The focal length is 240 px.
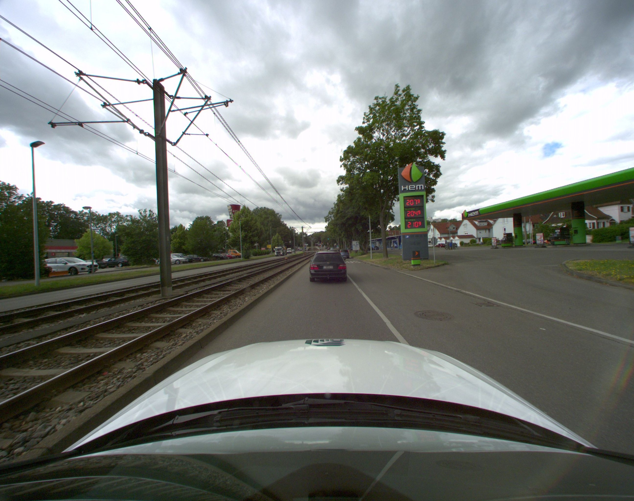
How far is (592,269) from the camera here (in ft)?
29.3

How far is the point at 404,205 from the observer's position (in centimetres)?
1916

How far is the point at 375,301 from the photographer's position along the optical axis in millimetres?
6977

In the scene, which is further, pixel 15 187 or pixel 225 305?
pixel 15 187

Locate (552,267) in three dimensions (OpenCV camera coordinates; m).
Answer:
(11.04, 0.85, 11.35)

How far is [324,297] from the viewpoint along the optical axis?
25.1ft

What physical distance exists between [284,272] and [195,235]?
123 ft

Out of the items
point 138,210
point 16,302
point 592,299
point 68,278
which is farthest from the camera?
point 138,210

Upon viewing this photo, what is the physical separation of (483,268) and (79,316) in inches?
656

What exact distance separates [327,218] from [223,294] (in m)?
68.4

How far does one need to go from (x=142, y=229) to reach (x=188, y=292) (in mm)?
30169

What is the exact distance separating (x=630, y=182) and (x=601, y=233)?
41.1 metres

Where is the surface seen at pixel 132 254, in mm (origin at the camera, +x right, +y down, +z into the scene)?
(-23808, 709, 29939)

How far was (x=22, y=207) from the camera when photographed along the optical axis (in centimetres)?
1819

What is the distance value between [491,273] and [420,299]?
6589 mm

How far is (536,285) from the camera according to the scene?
810 centimetres

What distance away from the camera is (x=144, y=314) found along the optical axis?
5.76 metres

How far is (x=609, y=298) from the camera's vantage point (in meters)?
6.01

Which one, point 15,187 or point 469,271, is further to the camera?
point 15,187

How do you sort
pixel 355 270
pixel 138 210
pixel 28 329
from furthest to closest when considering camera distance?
pixel 138 210 > pixel 355 270 > pixel 28 329

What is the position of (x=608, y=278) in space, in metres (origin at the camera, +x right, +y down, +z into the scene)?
(9.46, 0.94, 7.82)

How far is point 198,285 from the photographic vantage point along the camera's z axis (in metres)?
10.5

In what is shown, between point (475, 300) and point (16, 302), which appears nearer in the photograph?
point (475, 300)
